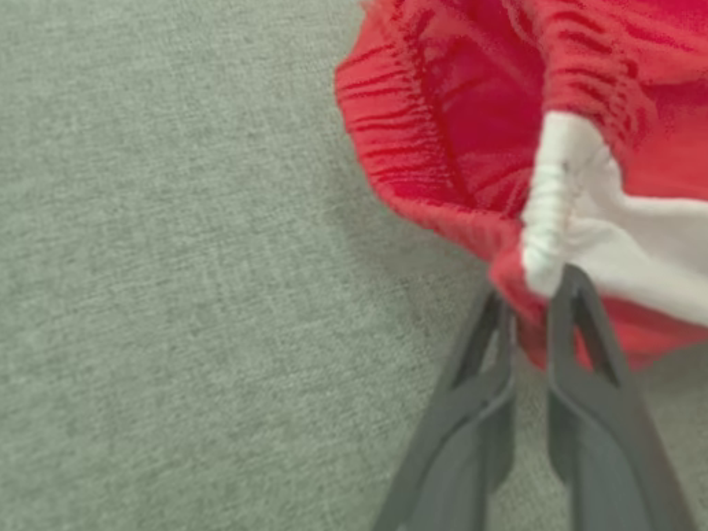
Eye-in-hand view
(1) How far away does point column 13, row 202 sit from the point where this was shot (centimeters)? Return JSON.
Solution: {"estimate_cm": 17.3}
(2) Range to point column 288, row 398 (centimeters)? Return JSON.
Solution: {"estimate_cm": 14.1}
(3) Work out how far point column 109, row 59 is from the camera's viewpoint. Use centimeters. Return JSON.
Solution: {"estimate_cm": 20.4}
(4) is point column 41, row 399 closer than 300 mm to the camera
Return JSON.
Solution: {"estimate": true}
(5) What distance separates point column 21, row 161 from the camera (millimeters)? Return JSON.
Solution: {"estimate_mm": 180}
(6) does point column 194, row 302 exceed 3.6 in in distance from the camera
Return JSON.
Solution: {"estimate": true}
